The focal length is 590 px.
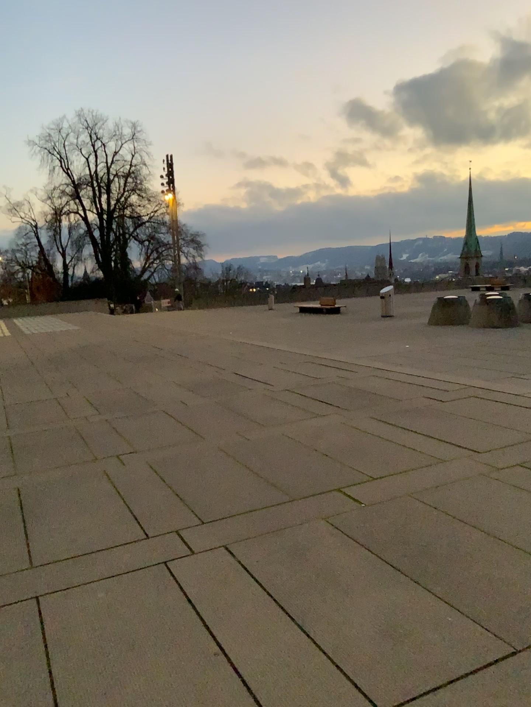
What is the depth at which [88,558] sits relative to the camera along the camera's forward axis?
3.72m

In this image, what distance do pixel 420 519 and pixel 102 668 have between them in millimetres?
2224

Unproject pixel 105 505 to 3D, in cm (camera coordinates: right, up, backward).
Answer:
(-123, -123, -454)

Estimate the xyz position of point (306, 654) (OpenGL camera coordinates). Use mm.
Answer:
(194, -1402, -2668)

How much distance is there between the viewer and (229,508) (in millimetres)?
4371

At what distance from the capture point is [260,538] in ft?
12.6

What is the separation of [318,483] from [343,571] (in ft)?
4.58

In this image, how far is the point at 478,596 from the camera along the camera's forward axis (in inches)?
119

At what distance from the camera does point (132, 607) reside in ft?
10.3

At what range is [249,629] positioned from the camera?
2.88 metres

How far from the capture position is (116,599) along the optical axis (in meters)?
3.22

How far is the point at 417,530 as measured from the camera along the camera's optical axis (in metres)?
3.80

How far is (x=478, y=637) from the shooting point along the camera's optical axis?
271 cm

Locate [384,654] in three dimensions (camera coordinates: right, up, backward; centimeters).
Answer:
(54, -138, -263)
